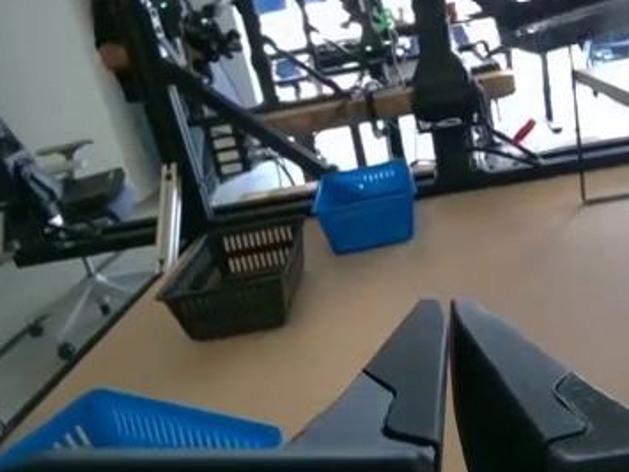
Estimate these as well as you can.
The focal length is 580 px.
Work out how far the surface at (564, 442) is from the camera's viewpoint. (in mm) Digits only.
56
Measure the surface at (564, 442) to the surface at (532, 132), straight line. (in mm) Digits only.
832
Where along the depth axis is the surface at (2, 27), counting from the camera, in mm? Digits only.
3379
